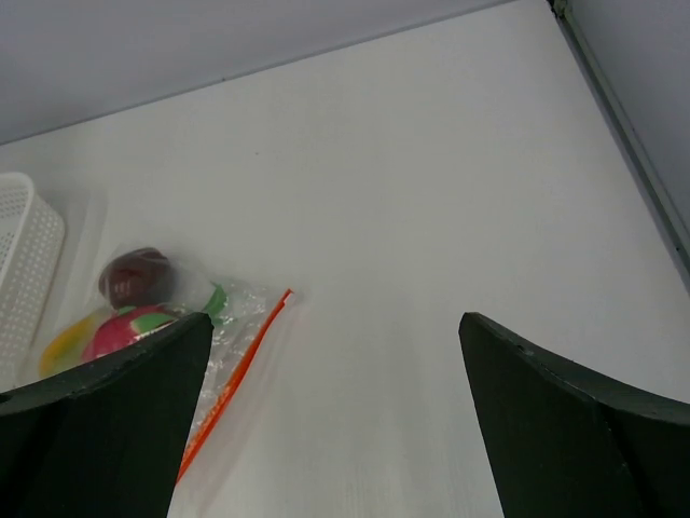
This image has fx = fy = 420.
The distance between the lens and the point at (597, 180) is 18.4 in.
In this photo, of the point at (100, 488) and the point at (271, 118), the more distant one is the point at (271, 118).
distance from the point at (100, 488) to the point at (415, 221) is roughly 17.8 in
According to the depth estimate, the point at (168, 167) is 26.1 in from the camera.
